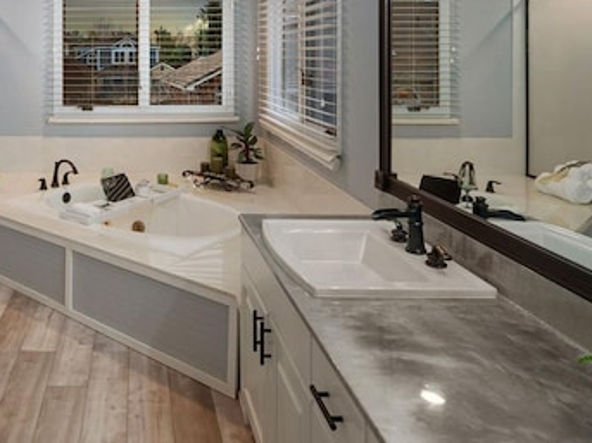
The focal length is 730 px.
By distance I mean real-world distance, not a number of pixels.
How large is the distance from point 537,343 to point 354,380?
484mm

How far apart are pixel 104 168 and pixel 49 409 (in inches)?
123

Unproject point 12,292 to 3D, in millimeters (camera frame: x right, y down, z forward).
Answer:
(-1797, 450, 4542)

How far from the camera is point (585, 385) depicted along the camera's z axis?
139 cm

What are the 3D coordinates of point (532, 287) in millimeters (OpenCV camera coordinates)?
(561, 155, 1822)

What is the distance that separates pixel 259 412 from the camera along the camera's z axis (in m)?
2.53

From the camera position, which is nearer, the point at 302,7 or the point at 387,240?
the point at 387,240

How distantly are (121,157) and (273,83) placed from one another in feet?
5.01

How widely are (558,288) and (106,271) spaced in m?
2.60

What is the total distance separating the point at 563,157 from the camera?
66.4 inches

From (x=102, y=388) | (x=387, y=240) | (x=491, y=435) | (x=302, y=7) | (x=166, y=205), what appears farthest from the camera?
(x=166, y=205)

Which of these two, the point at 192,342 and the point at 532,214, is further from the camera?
the point at 192,342

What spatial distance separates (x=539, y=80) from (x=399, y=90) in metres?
0.99

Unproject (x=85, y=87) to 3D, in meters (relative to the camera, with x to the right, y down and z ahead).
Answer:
(-1.69, -1.08, 5.74)

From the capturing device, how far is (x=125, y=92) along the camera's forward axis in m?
5.79

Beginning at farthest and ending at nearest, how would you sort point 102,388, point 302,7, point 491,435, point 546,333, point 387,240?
point 302,7 > point 102,388 > point 387,240 > point 546,333 > point 491,435

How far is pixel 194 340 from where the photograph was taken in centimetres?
328

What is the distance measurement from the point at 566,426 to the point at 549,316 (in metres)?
0.56

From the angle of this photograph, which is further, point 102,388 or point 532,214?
point 102,388

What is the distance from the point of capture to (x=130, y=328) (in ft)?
12.0

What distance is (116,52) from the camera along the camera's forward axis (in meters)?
5.71

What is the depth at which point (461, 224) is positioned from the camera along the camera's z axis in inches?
89.1

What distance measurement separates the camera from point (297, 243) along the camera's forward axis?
2.51 metres
